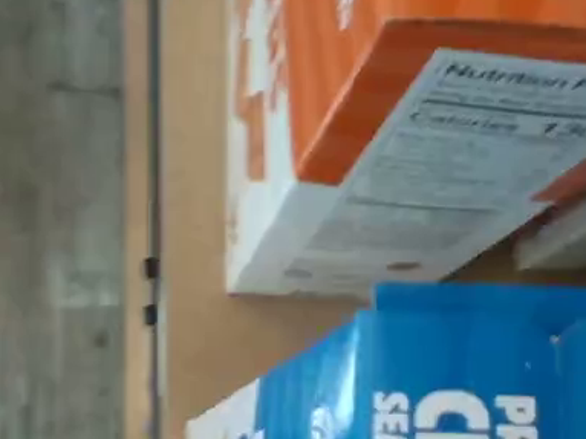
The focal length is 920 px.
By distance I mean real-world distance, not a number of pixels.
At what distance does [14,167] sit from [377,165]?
937mm

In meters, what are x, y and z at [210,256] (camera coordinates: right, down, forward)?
(-0.031, 0.014, 0.346)

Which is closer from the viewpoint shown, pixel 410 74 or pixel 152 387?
pixel 410 74

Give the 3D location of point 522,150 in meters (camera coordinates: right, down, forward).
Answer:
(0.050, -0.015, 0.199)

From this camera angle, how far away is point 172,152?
0.36m

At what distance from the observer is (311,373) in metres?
0.15

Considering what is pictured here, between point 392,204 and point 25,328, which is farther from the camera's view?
point 25,328

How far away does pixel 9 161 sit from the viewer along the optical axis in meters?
1.08

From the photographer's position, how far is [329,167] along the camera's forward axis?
0.697 feet

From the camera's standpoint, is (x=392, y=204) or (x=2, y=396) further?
(x=2, y=396)

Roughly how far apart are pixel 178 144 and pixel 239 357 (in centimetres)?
8.5

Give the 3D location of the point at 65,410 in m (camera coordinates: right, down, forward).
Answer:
(-0.245, 0.206, 1.015)

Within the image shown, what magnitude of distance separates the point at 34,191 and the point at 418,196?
911 millimetres

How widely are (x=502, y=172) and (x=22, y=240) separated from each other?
3.012 ft

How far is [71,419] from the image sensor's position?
1013 mm

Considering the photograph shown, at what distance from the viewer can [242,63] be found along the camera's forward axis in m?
0.30

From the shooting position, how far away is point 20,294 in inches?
41.03

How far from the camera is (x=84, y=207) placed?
108.5 cm

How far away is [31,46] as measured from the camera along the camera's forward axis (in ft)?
3.71

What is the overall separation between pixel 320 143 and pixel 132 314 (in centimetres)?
82.6

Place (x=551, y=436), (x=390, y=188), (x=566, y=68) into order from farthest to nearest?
(x=390, y=188) > (x=566, y=68) > (x=551, y=436)

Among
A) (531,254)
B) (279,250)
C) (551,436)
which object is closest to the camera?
(551,436)

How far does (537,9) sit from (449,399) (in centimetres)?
6.7
